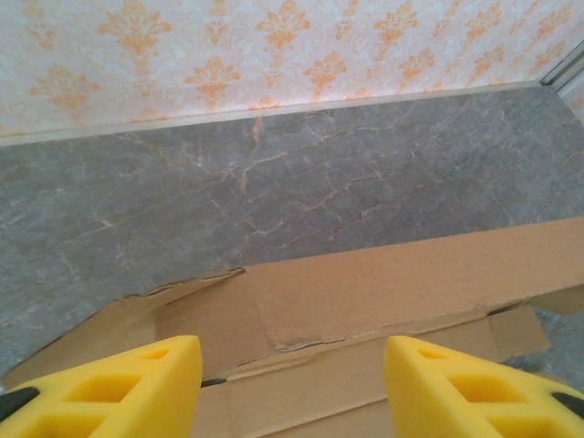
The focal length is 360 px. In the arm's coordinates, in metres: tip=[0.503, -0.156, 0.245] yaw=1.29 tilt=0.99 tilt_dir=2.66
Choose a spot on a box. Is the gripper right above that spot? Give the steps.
Box: at (293, 332)
Where the gripper would land: (215, 398)
Offset right in the picture: about 0.019 m
Offset up in the picture: about 0.019 m
Picture right, in the arm's axes = (cos(yaw), sin(yaw)) = (cos(1.29), sin(1.29)) = (0.277, 0.961)
Picture up, in the arm's axes = (-sin(yaw), cos(yaw)) = (-0.961, 0.277)
Move = offset right * picture right + offset up * picture up = 0.019 * (0.277, 0.961) + 0.019 * (-0.961, 0.277) = (-0.013, 0.024) m
Goal = tip + move = (0.503, -0.156) + (-0.013, 0.024) = (0.490, -0.132) m
Length of the move = sqrt((-0.013)^2 + 0.024^2) = 0.027 m
Lined up (within 0.02 m)? 0.027 >= 0.02, so no
